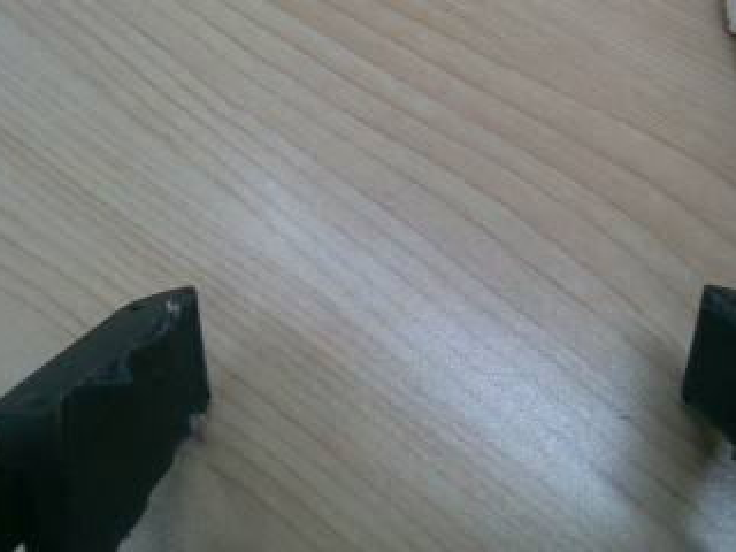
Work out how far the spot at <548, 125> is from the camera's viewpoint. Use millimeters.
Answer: 126 mm
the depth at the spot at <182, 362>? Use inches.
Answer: 3.1 in
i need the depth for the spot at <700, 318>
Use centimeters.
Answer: 7.7 cm
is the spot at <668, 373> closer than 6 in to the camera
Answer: yes
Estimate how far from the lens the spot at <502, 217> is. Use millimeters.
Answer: 115 mm
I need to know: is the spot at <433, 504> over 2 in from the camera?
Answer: yes
